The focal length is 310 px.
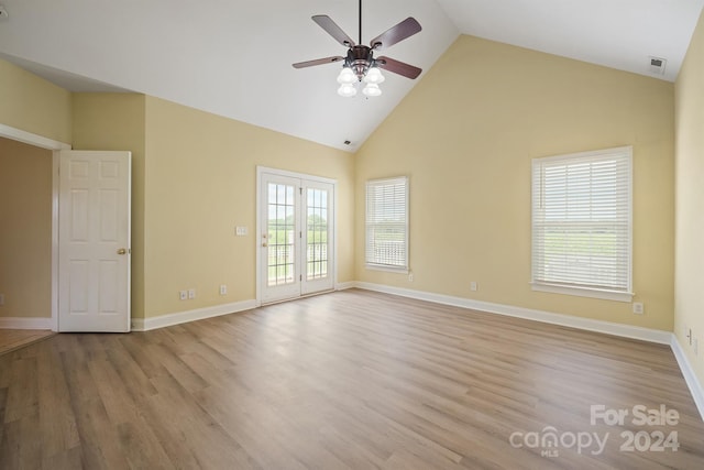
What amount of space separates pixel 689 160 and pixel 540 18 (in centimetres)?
203

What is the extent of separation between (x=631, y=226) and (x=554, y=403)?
8.49 feet

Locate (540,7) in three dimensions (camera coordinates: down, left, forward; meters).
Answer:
(-2.31, -1.91, 3.16)

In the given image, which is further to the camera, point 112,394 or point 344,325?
point 344,325

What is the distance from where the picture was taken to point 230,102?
4.52m

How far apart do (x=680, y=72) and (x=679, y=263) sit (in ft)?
6.35

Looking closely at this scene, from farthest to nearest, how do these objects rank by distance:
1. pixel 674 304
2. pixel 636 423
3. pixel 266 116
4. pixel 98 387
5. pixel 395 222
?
pixel 395 222 → pixel 266 116 → pixel 674 304 → pixel 98 387 → pixel 636 423

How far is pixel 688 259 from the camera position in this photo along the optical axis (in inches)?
110

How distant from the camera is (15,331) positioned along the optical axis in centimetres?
383

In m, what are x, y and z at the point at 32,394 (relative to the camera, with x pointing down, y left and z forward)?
(1.25, 2.51, 2.44)

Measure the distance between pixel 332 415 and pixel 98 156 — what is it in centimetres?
406

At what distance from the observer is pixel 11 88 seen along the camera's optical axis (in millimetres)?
3230

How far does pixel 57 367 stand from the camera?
2.91 metres

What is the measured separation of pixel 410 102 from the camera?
575cm

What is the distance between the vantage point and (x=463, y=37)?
4.95 metres

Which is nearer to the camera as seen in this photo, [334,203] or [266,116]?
[266,116]

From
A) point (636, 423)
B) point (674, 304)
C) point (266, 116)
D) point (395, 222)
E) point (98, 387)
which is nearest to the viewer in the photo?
point (636, 423)

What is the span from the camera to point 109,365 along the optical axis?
2939mm

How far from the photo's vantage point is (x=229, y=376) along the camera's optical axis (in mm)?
2723

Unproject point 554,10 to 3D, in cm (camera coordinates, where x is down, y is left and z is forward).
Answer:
(-222, -201, 308)

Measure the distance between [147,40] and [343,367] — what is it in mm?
4013

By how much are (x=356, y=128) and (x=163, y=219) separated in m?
3.77

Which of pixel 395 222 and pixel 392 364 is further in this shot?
pixel 395 222
